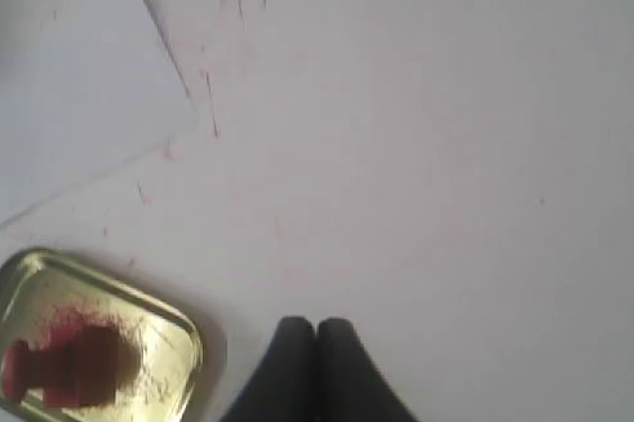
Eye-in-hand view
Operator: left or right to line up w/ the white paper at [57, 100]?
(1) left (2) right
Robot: 1
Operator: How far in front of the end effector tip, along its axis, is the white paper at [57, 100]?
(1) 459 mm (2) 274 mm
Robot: 2
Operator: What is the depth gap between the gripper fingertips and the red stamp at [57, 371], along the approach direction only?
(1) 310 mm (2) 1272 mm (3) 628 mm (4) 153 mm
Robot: 4
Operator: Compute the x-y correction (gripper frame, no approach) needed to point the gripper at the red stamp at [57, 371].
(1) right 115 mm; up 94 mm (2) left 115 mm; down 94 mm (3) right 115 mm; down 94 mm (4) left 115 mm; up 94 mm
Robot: 2
